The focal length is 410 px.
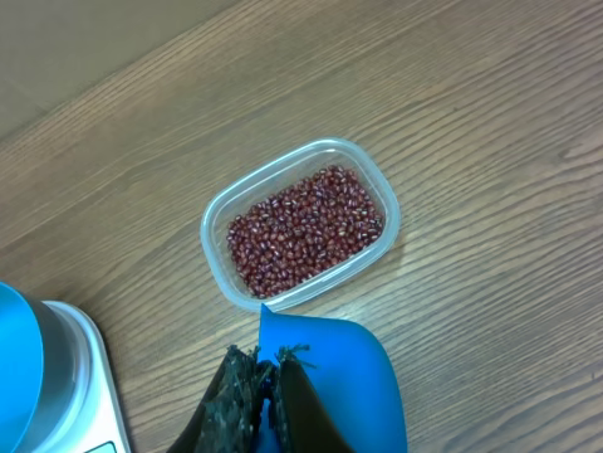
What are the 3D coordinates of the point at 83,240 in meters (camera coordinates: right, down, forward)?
(-0.252, 0.017, 0.452)

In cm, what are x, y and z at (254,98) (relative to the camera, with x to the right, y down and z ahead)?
(-5.6, -14.9, 47.1)

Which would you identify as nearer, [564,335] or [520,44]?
[564,335]

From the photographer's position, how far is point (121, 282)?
0.428m

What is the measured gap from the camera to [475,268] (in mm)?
374

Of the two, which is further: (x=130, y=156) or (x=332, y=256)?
(x=130, y=156)

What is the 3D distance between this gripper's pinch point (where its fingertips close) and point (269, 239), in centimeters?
27.2

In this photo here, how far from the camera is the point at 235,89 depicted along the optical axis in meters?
0.481

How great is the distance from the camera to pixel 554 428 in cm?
32.8

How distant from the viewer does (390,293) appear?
0.379 meters

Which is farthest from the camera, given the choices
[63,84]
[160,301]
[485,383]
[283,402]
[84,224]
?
[63,84]

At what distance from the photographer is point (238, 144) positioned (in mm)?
456

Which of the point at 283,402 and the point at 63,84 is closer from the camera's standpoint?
the point at 283,402

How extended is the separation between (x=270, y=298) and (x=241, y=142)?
207 millimetres

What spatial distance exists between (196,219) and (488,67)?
0.345 meters

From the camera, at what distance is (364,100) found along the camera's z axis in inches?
17.55

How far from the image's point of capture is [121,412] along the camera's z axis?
385 millimetres

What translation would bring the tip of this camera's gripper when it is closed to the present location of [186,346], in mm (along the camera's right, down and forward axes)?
(-107, 84, 300)

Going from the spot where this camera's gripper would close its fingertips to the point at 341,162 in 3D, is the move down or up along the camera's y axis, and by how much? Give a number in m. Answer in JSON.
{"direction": "up", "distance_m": 0.092}

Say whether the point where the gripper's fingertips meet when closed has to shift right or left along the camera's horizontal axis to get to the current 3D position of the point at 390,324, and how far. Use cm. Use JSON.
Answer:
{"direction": "right", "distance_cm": 8.5}

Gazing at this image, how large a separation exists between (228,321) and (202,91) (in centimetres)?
27.8

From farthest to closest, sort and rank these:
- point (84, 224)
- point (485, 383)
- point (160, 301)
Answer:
point (84, 224)
point (160, 301)
point (485, 383)

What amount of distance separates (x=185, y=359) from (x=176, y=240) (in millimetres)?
123

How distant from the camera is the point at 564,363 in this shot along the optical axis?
34.0 centimetres

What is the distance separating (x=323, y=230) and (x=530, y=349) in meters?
0.195

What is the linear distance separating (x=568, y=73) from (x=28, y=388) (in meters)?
0.607

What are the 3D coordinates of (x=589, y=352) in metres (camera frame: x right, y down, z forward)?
(0.229, 0.101, 0.340)
